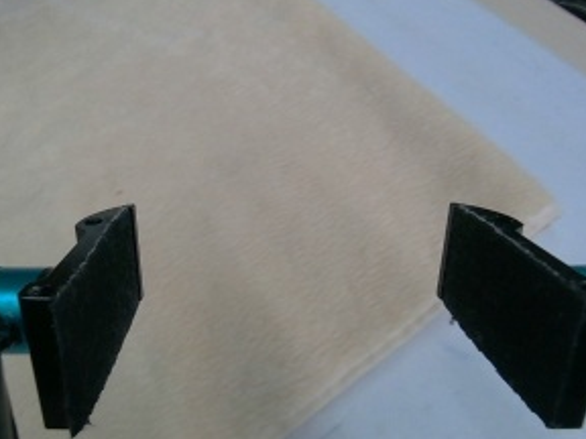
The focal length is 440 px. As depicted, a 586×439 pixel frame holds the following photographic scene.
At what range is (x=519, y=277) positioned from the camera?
84 mm

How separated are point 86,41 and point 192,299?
19.9 cm

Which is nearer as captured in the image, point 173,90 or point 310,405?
point 310,405

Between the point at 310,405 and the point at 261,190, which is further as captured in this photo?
the point at 261,190

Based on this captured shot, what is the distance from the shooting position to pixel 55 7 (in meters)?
0.299

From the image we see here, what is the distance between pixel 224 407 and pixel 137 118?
0.167 metres

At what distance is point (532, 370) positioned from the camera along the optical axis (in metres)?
0.081

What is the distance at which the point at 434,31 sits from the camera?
31.3 centimetres

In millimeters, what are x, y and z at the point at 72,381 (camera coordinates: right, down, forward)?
(-35, 26, 67)

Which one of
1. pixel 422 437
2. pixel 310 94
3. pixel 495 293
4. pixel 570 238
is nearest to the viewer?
pixel 495 293

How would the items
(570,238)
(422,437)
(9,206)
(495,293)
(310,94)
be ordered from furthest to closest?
(310,94) → (570,238) → (9,206) → (422,437) → (495,293)

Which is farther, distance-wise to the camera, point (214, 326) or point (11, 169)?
point (11, 169)

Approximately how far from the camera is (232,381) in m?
0.188

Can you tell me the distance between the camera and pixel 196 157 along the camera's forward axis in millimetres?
243

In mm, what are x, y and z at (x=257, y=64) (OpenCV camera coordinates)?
(-23, -100, 283)

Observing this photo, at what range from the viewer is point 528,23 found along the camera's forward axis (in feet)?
1.097

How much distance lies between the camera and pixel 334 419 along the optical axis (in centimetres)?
18.5

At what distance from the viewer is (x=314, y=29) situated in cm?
30.4

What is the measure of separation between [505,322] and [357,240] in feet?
0.460

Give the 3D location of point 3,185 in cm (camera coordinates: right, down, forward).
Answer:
(-15.6, -1.8, 22.1)

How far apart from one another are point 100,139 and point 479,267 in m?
0.216

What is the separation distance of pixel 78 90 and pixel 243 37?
113 mm

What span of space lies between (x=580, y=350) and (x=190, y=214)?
0.596ft
